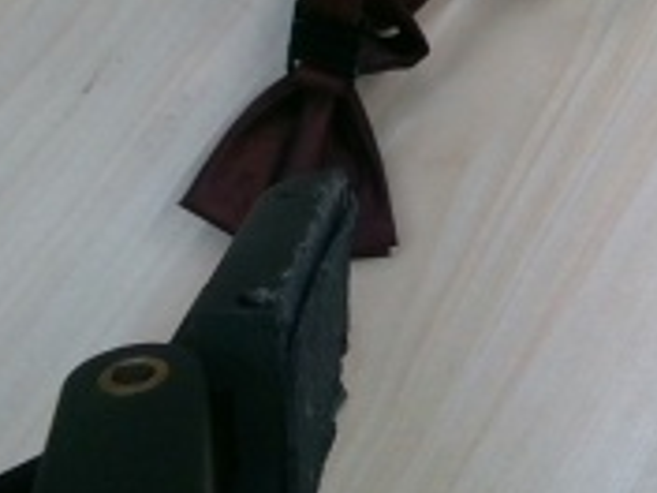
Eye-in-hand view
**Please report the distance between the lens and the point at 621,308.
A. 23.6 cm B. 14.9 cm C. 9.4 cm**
A.

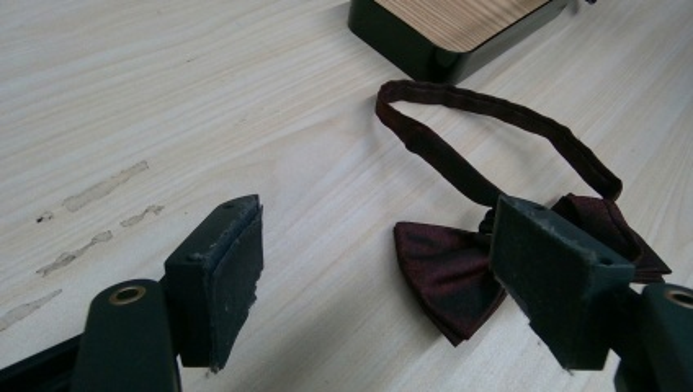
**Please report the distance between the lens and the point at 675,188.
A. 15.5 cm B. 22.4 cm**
B.

